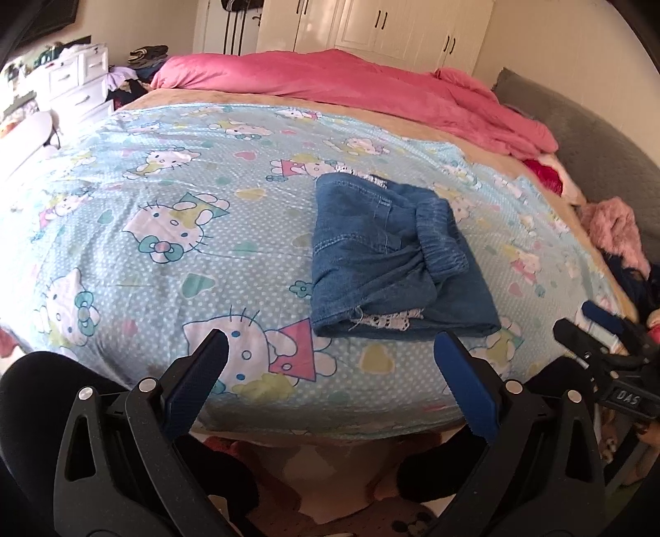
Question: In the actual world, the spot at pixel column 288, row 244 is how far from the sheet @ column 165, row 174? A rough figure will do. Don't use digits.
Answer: Twenty-two centimetres.

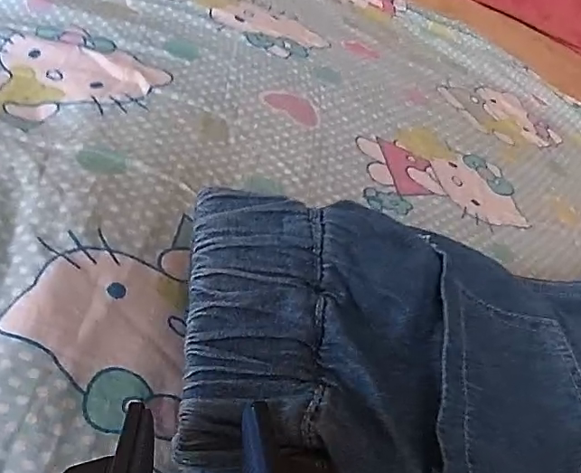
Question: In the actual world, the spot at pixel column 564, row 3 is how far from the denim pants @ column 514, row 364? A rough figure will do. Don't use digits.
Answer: Seventy-nine centimetres.

